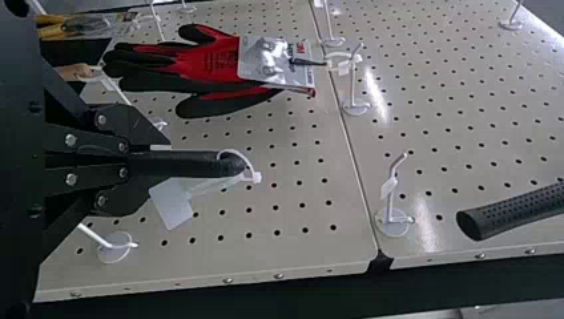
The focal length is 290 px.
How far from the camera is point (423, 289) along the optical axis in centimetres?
28.6

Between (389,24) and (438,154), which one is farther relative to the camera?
(389,24)

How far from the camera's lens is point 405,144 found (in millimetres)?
357

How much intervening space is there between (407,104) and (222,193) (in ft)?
0.906

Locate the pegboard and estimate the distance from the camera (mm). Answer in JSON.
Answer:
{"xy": [286, 229], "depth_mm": 298}

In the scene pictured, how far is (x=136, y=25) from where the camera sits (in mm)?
452

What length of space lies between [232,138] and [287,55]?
0.127 meters

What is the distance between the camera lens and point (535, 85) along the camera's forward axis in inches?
16.15

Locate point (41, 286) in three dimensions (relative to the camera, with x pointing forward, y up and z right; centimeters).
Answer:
(27.6, -12.4, -23.5)

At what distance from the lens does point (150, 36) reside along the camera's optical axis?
55.6cm

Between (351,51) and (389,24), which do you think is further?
(389,24)

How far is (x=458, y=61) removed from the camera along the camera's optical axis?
453 millimetres

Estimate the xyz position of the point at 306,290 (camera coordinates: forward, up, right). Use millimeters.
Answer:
(292, -134, 20)

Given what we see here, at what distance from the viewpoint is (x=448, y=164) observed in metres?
0.336

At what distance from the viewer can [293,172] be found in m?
0.342

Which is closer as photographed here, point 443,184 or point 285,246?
point 285,246

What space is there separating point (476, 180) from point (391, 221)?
0.117 m

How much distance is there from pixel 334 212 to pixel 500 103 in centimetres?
28.9
